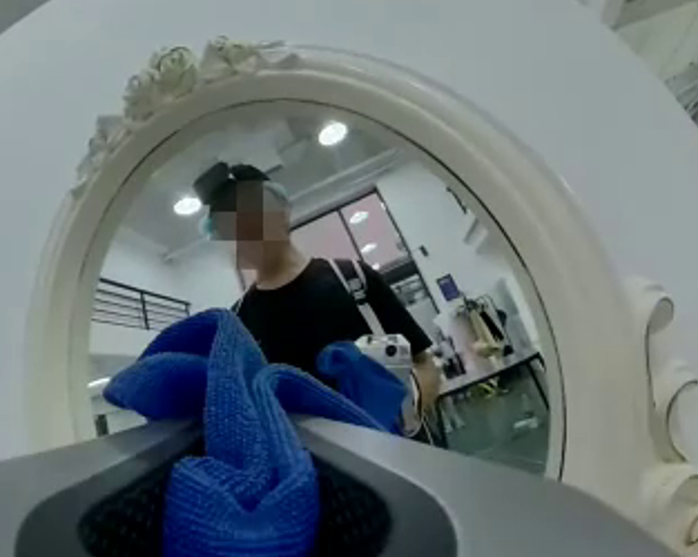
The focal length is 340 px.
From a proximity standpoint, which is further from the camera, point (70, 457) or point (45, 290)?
point (45, 290)

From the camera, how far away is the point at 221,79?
0.976 ft

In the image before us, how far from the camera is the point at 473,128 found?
0.250 metres

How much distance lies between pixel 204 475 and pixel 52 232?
0.394 meters

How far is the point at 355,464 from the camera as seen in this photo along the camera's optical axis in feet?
0.251

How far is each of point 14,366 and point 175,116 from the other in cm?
37.0

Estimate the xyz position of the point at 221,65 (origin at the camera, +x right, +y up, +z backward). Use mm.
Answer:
(-121, 223, -292)

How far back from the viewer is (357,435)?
0.302 feet

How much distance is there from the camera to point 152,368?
93 mm

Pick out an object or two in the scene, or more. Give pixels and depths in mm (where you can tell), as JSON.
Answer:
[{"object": "mirror", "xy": [311, 290]}, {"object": "cloth", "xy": [230, 502], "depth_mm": 64}]

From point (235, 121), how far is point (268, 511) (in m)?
0.384

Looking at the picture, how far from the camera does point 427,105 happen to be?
0.259 metres

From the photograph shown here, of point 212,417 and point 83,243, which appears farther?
point 83,243

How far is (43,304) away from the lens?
27.3cm

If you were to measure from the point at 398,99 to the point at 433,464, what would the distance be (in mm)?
268

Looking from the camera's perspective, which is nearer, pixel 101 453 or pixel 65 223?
pixel 101 453

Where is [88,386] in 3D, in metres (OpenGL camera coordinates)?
(-0.294, -0.139, -0.311)

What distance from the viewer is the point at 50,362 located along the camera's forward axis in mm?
268
